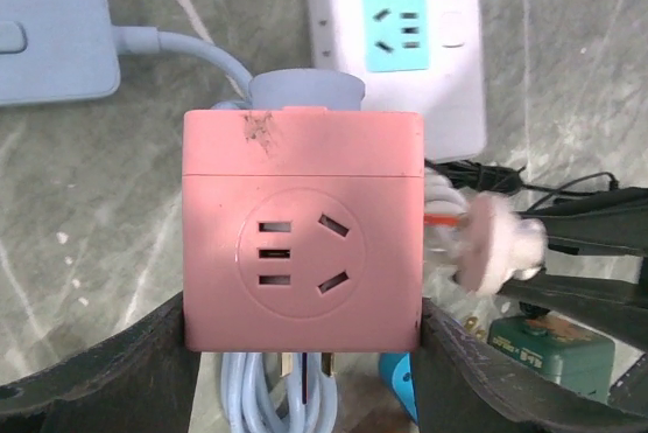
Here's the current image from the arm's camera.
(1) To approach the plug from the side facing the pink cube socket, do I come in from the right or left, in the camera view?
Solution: left
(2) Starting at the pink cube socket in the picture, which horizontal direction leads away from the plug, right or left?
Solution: left
